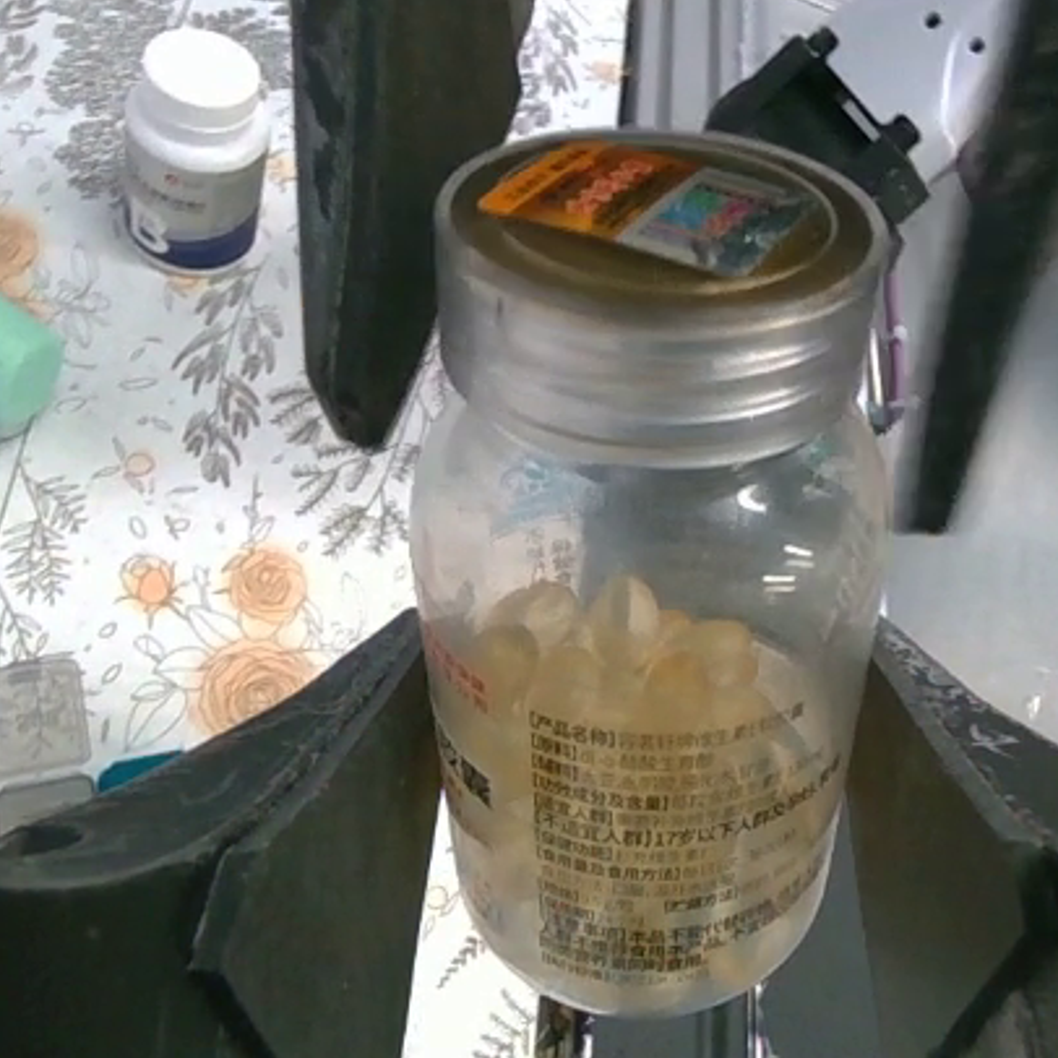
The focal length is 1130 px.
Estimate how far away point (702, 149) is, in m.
0.106
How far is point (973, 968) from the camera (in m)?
0.085
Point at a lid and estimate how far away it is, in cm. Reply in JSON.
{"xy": [665, 261], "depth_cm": 8.8}
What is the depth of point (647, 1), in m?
0.660
